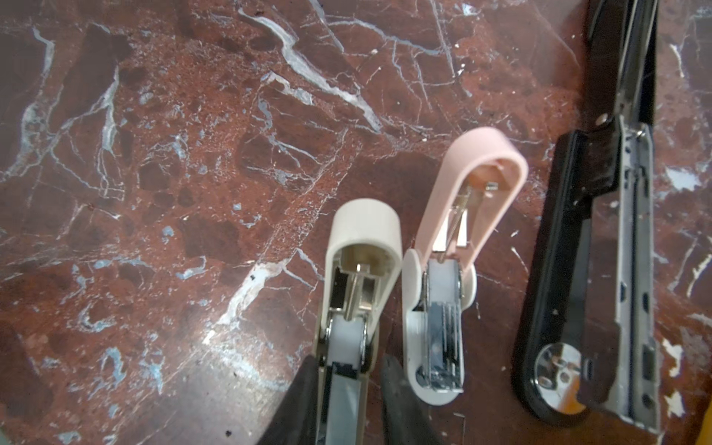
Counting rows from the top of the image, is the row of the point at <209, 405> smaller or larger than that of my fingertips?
larger

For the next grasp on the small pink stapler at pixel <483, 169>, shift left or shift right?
right

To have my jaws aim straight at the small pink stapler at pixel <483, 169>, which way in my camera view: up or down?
up

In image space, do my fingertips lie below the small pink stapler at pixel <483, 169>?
yes

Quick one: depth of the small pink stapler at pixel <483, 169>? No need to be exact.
8cm

